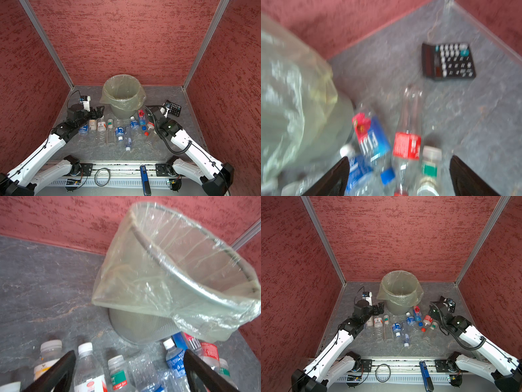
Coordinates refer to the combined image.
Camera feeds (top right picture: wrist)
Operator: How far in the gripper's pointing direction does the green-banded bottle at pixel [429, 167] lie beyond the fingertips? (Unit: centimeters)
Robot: Approximately 8.7 centimetres.
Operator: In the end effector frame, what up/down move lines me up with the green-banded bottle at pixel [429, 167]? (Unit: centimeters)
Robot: Down: 13.3 centimetres.
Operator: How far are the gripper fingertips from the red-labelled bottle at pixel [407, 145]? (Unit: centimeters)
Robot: Approximately 15.4 centimetres.
